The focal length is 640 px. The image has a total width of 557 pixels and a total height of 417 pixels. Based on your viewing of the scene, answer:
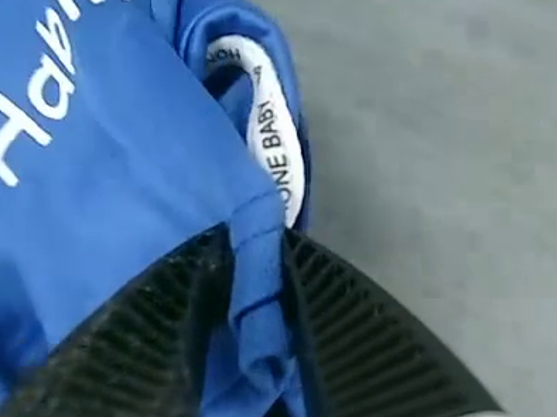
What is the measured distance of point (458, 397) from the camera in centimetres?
8.9

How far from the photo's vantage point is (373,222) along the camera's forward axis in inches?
10.06

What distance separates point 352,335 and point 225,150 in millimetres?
52

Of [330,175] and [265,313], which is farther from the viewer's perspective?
[330,175]

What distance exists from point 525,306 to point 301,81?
132 millimetres

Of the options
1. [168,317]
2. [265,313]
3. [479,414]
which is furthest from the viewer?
[265,313]

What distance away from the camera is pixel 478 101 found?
260 millimetres

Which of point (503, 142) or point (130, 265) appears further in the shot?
point (503, 142)

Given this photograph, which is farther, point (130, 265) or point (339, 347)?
point (130, 265)

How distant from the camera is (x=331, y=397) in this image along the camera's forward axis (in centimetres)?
9.2

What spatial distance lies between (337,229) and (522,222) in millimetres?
80

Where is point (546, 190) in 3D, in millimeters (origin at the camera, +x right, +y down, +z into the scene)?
(113, -8, 268)

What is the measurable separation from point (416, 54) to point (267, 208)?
0.147 m

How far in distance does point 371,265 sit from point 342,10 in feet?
0.334

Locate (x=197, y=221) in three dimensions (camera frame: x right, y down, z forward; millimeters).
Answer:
(-18, 3, 140)

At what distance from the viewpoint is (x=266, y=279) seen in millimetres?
130

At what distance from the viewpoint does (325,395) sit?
92mm

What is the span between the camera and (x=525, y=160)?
0.266 metres

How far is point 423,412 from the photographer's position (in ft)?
0.287

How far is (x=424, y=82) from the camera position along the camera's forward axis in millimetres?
256

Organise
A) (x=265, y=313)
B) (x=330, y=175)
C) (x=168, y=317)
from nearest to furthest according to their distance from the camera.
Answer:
(x=168, y=317)
(x=265, y=313)
(x=330, y=175)

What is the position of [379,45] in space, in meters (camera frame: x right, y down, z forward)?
(0.040, -0.065, 0.251)

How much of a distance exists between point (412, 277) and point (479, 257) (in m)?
0.030
